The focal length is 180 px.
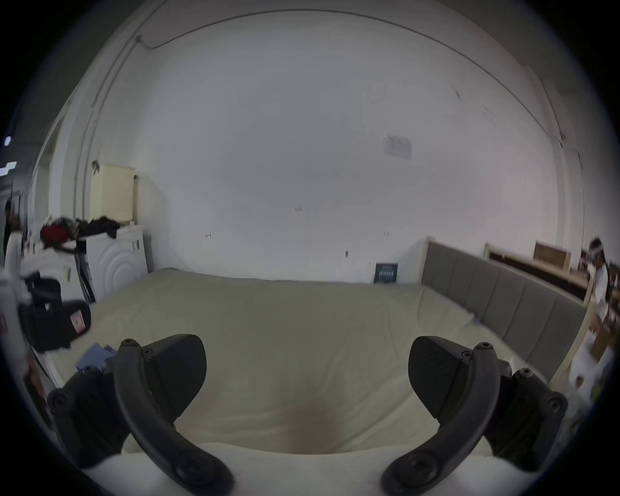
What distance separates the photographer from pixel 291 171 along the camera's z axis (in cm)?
110.1

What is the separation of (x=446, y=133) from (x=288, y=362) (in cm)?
183.0

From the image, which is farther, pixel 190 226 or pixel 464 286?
pixel 190 226

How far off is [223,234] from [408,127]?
154.5cm

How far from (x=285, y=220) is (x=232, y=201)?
0.380 meters

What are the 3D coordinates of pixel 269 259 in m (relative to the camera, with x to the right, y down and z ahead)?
(-0.277, 0.074, 1.218)

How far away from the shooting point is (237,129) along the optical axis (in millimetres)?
1016

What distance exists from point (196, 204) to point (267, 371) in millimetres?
1171

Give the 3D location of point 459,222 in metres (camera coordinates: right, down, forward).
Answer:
(1.253, -0.219, 1.200)

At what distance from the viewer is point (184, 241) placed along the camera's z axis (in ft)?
3.856

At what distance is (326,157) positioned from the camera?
1.087 m

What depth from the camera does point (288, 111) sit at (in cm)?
100.4

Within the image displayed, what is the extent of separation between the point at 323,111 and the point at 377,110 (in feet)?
1.303

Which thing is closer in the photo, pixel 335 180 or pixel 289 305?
pixel 289 305

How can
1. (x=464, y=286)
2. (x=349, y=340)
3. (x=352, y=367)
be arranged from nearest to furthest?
1. (x=352, y=367)
2. (x=349, y=340)
3. (x=464, y=286)

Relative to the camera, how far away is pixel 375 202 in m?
1.158

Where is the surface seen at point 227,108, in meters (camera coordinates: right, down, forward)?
(-0.590, -0.997, 0.968)

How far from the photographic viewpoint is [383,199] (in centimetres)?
115.4

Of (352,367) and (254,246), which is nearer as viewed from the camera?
(352,367)

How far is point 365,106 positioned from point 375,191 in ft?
2.093

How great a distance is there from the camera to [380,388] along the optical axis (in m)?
0.369

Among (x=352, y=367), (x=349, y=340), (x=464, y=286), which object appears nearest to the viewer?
(x=352, y=367)

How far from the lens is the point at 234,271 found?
123.1cm
